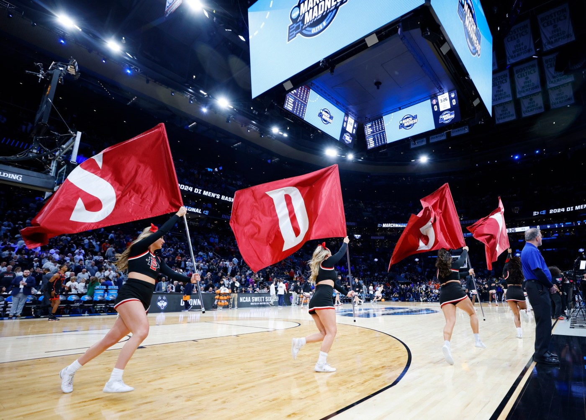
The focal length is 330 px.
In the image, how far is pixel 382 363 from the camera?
4.76m

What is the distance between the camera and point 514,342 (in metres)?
6.48

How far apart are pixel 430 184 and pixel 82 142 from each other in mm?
33056

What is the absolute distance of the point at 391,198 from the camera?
1614 inches

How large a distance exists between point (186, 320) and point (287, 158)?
19.9 meters

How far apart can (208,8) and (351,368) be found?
13.1 meters

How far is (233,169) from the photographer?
104 ft

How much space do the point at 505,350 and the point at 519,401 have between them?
3037mm

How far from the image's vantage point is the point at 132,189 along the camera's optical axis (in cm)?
443

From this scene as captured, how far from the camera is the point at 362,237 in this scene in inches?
1510

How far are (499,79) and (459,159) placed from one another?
13.8 m

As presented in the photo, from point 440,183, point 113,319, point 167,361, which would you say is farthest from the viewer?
point 440,183

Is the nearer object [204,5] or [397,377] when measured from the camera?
[397,377]

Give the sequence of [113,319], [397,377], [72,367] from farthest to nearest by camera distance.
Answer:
[113,319]
[397,377]
[72,367]

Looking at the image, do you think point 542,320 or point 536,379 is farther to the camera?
point 542,320

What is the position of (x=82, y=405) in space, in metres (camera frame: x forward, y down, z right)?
(2.95, 1.75, -1.89)

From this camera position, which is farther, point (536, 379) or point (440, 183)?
point (440, 183)

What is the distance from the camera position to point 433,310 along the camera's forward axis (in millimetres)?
16656

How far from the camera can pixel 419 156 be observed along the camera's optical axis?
29750 mm

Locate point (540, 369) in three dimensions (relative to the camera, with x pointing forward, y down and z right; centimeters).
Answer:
(428, 208, 322)

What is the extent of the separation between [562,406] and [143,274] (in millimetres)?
4219

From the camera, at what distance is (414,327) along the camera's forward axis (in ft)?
30.6

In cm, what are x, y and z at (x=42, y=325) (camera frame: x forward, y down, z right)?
(909, 321, -694)
